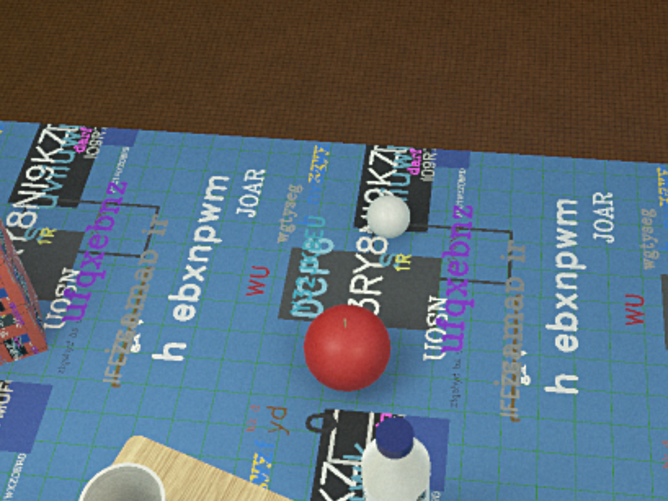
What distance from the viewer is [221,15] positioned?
111.16 inches

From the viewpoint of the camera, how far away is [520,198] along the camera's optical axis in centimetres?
120.7

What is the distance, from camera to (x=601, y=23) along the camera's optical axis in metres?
2.730

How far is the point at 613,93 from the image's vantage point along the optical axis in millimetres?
2583

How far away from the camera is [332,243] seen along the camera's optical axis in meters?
1.184

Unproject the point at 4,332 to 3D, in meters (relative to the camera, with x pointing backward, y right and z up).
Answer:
(-1.079, -0.316, -0.078)

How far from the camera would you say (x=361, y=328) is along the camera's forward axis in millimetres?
1029

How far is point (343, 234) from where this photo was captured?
1.191 meters

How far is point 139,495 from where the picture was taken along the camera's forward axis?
0.962m
